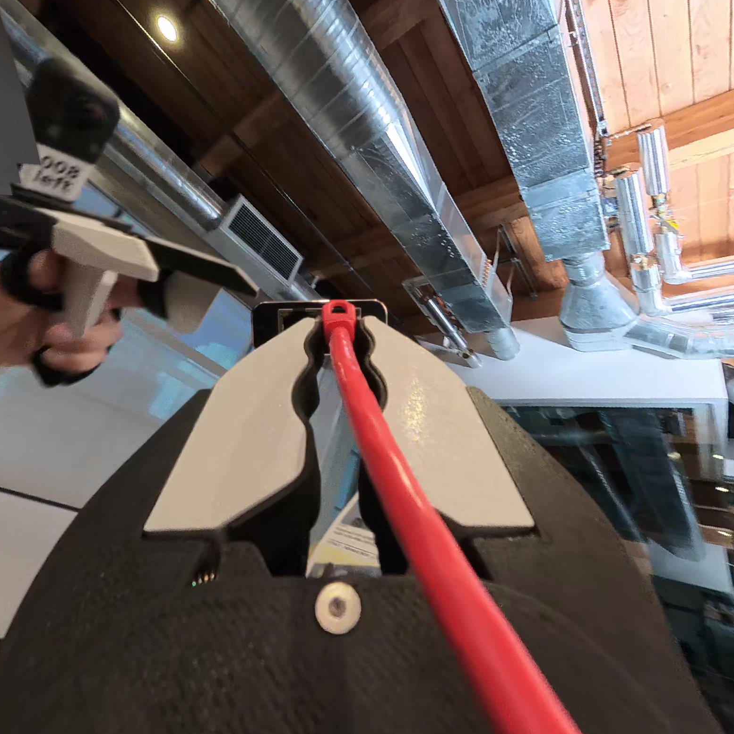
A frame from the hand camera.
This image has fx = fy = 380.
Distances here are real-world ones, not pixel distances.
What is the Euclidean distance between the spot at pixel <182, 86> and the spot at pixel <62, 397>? 2.277 metres or so.
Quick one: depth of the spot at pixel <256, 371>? Its depth is about 0.099 metres.
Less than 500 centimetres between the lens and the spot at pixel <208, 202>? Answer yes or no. yes
